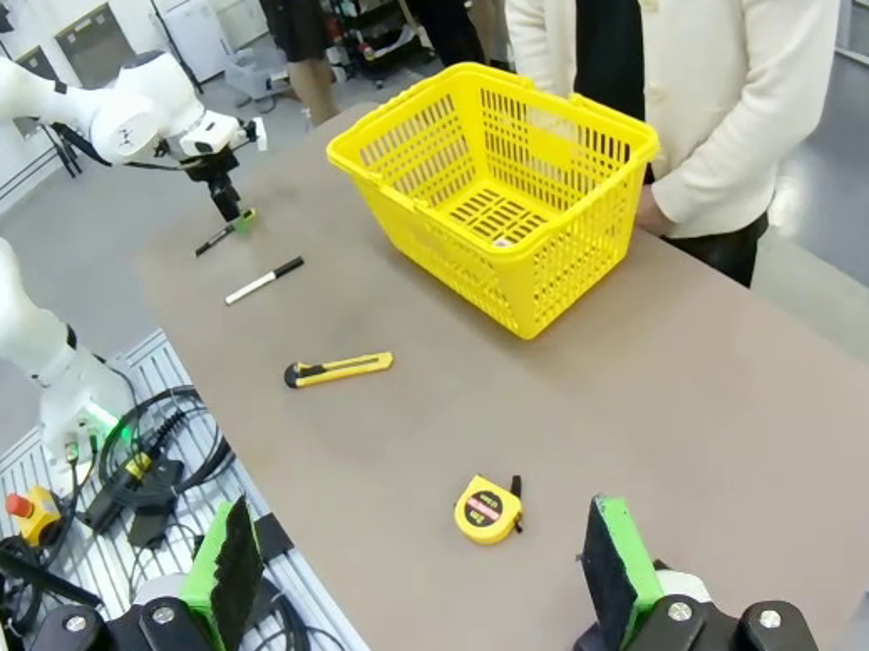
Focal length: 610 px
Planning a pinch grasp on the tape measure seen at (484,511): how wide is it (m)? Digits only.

0.067

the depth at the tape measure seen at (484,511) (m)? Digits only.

0.573

